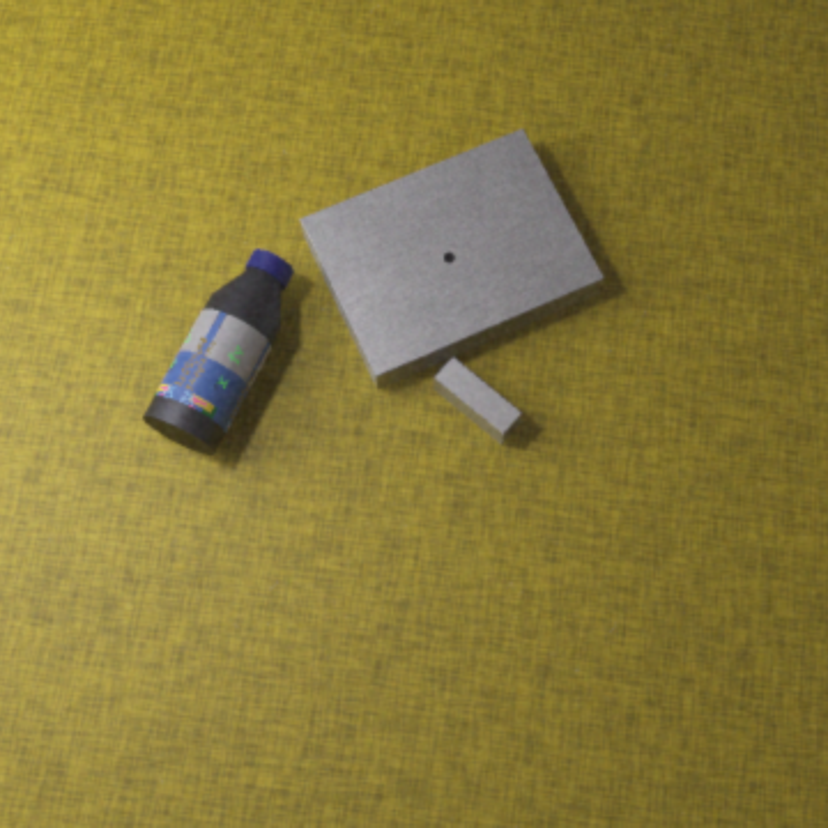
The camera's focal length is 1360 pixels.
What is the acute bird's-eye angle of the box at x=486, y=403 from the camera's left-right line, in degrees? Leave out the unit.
41

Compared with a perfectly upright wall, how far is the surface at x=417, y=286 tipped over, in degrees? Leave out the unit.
90

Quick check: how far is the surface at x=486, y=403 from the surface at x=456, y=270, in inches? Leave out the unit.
4

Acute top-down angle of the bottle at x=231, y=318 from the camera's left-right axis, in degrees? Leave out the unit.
65

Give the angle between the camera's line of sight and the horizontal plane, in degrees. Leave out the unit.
72

